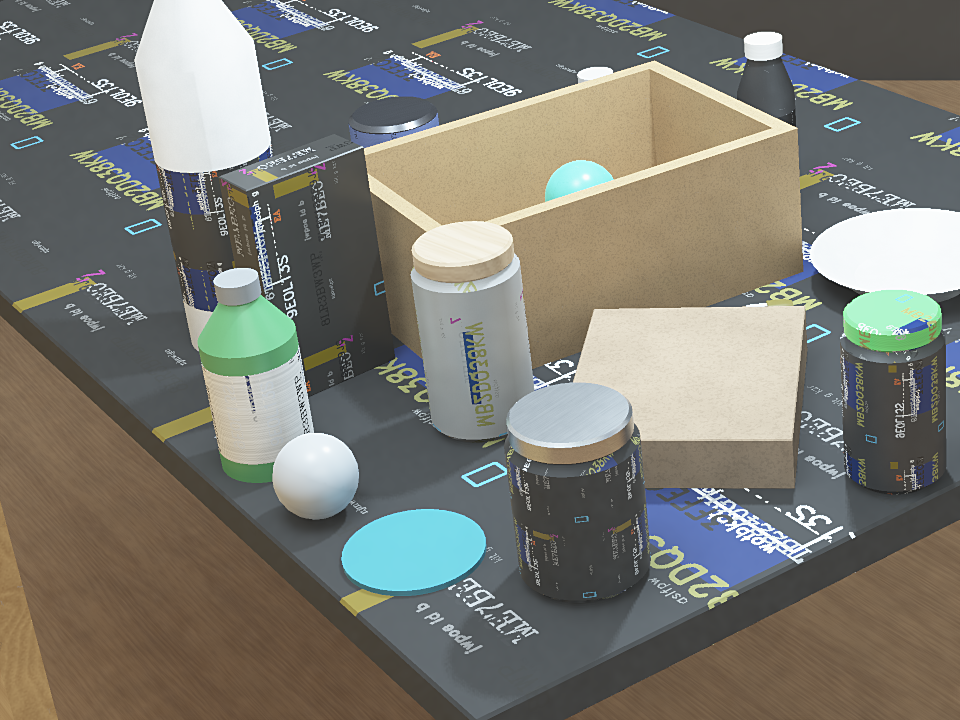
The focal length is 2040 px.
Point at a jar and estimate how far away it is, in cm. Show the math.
Pixel: (471, 328)
Endpoints: (458, 222), (489, 440)
Size in pixels = √((489 − 458)² + (440 − 222)²) = 220 px
Actual size ≈ 15.1 cm
Distance = focal length × actual size ÷ size in pixels = 2040 × 15.1 ÷ 220 = 140.0 cm
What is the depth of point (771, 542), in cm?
126.2
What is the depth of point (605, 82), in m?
1.656
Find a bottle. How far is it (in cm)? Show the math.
Pixel: (252, 377)
Endpoints: (234, 269), (271, 475)
Size in pixels = √((271 − 234)² + (475 − 269)²) = 209 px
Actual size ≈ 14.4 cm
Distance = focal length × actual size ÷ size in pixels = 2040 × 14.4 ÷ 209 = 140.6 cm
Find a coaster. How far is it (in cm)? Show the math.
Pixel: (414, 552)
Endpoints: (342, 552), (485, 552)
Size in pixels = 485 − 342 = 143 px
Actual size ≈ 9.3 cm
Distance = focal length × actual size ÷ size in pixels = 2040 × 9.3 ÷ 143 = 132.7 cm
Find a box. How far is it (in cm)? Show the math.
Pixel: (315, 254)
Endpoints: (288, 151), (332, 385)
Size in pixels = √((332 − 288)² + (385 − 151)²) = 238 px
Actual size ≈ 17.8 cm
Distance = focal length × actual size ÷ size in pixels = 2040 × 17.8 ÷ 238 = 152.6 cm
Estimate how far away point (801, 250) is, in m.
1.574
